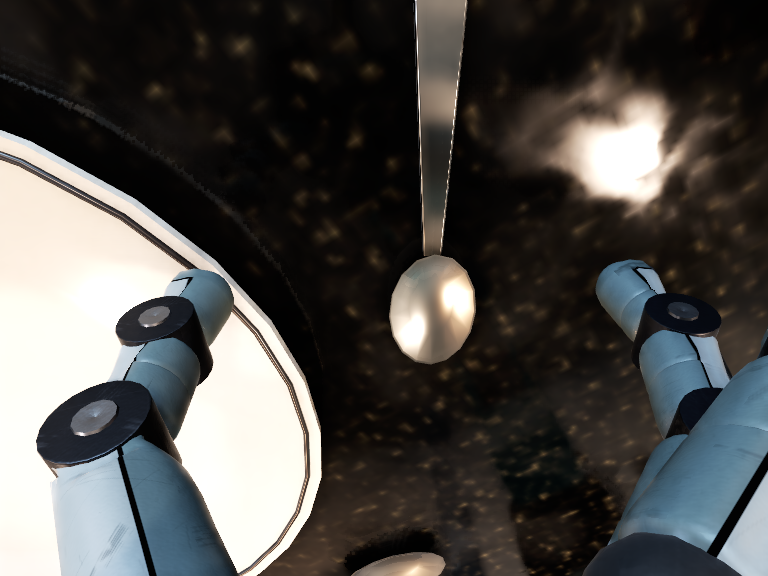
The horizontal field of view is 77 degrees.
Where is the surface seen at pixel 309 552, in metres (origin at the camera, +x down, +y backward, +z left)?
(0.137, -0.251, 0.039)

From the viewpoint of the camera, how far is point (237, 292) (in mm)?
141

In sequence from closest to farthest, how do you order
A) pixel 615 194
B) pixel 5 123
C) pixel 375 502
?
1. pixel 5 123
2. pixel 615 194
3. pixel 375 502

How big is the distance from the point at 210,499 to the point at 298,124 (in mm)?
161

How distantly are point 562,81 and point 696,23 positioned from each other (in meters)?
0.04

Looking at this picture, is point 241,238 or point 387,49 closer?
point 387,49

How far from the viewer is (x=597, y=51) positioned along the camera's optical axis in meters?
0.13

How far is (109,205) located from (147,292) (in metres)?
0.03

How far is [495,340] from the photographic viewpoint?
0.18 meters

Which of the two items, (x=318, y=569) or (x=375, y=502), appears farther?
(x=318, y=569)

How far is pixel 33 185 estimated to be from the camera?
122 mm

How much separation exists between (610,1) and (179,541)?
0.15 metres

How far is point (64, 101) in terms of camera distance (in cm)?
12.6

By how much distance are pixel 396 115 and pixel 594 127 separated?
0.06 m

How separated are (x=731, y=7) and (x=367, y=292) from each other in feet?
0.42

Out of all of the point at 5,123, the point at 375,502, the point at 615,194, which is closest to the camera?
the point at 5,123

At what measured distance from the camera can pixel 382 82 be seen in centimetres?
12.9

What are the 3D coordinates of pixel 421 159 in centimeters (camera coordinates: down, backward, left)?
(-3.7, -13.8, -1.1)

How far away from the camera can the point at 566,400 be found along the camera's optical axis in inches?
7.94

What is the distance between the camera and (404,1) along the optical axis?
0.12 m

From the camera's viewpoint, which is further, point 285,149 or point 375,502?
point 375,502

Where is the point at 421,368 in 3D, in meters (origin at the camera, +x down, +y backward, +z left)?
(0.031, -0.186, -0.014)

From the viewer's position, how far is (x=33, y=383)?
169mm
